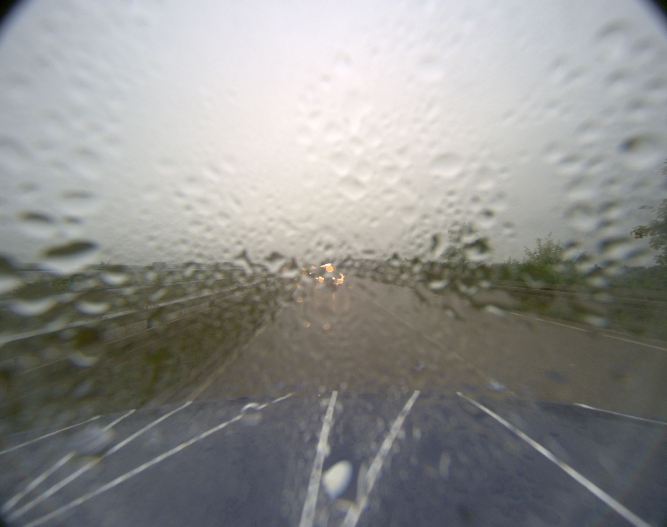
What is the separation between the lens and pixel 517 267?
46.4 ft

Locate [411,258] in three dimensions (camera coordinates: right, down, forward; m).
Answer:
(10.01, -0.63, 30.82)

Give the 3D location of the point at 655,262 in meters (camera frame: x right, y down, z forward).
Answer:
(10.84, -0.04, 8.05)

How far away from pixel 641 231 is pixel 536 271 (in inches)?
297

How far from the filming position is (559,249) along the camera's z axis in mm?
12587

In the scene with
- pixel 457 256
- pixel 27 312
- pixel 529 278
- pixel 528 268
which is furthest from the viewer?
pixel 457 256

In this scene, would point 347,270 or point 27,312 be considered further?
point 347,270

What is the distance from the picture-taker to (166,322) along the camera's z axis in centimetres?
405

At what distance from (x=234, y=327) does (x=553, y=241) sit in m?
16.6

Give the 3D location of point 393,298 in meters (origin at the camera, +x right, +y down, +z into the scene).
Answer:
(3.13, 1.79, 12.47)

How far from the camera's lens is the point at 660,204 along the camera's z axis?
715cm

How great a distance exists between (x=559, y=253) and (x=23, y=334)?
20.0m

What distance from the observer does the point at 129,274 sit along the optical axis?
802 cm

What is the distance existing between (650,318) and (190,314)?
30.5 feet

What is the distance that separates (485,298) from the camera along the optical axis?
9.61 meters

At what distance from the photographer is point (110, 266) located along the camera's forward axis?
58.7 ft

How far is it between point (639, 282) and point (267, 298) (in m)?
13.8

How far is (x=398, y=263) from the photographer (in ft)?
106

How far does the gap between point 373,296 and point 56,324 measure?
1143cm

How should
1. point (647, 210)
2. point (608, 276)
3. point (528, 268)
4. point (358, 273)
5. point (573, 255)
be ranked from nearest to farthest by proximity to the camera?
point (647, 210) < point (608, 276) < point (573, 255) < point (528, 268) < point (358, 273)

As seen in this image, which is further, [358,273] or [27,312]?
[358,273]

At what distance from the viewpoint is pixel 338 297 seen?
1305 centimetres
